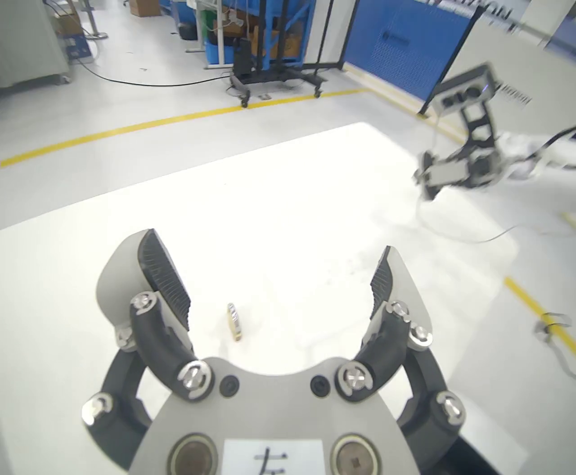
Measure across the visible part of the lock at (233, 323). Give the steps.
Actual span ≈ 5.3 cm
Edges: (229, 302), (238, 341)
Span in the image = √((238 − 229)² + (341 − 302)²) = 40 px
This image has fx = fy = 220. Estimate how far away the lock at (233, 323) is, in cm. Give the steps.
Depth = focal length × actual span ÷ span in the image = 220 × 5.3 ÷ 40 = 29.1 cm
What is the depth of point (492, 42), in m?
1.71
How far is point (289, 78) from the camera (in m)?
2.24
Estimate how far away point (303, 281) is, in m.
0.36
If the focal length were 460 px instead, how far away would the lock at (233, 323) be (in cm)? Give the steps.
Depth = focal length × actual span ÷ span in the image = 460 × 5.3 ÷ 40 = 61.0 cm
